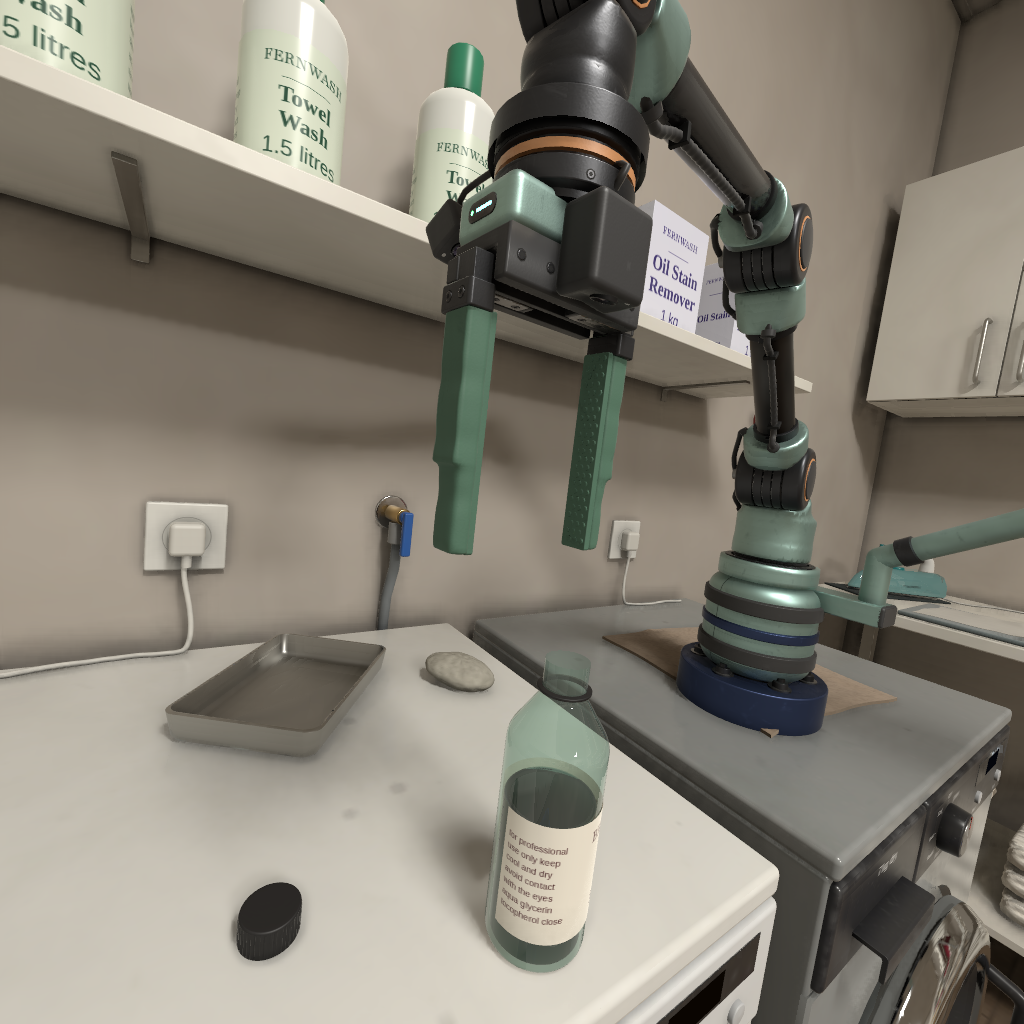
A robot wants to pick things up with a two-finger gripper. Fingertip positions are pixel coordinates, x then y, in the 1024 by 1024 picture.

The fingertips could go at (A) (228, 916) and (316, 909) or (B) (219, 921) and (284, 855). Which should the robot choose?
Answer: A

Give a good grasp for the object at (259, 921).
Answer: [[211, 942], [320, 914]]

